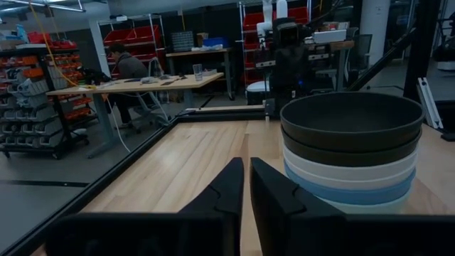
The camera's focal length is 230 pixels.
how much left or right till im lined up with the white bowl at column 338, row 173
Give it in metres. Round it. Right: 0.11 meters
What is the distance between the camera and the white bowl at column 338, row 173? Give it in metres. Round it. 0.25 meters
left shift needed to align gripper with the top black bowl at column 343, row 121? No
Please report the up or down distance, in the wrist camera image, between the gripper's pointing line and the white bowl at column 338, row 173. Give it in metres. Round it. Down: 0.08 meters
How far does the top black bowl at column 343, row 121 lie from the point of view of this shot? Give it in metres. Round it. 0.34 meters
